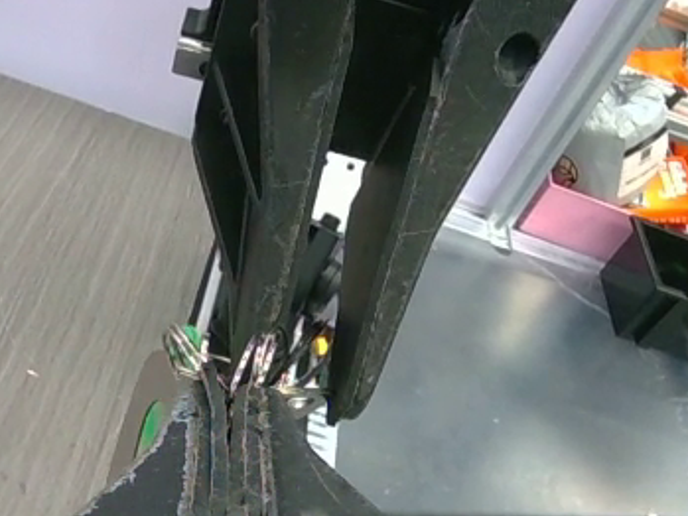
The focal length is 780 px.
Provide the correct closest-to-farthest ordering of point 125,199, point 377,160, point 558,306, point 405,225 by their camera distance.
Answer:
point 405,225
point 377,160
point 125,199
point 558,306

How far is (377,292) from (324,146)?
0.03 metres

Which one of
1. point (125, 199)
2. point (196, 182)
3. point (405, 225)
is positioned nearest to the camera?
point (405, 225)

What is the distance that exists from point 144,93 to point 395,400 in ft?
1.37

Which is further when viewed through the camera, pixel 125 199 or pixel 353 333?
pixel 125 199

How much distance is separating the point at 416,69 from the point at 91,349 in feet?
1.51

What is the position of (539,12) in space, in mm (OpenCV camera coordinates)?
(35, -45, 150)

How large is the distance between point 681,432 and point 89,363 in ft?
1.80

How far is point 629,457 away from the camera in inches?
27.64

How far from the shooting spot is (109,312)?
59.8cm

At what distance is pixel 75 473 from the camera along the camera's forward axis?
48.8 cm

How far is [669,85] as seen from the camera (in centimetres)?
140.0

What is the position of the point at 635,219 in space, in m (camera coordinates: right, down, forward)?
(0.304, -0.039, 0.859)

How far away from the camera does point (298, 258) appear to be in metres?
0.15

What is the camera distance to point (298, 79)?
0.15 m

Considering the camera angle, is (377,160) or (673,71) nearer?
(377,160)

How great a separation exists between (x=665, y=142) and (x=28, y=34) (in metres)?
0.68

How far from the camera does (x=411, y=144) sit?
0.516 ft

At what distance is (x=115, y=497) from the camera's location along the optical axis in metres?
0.08

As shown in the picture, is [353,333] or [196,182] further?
[196,182]

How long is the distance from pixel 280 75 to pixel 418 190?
3.5cm

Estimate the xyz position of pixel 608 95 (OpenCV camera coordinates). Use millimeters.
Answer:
(271, -167, 849)

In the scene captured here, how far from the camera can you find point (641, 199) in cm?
89.6
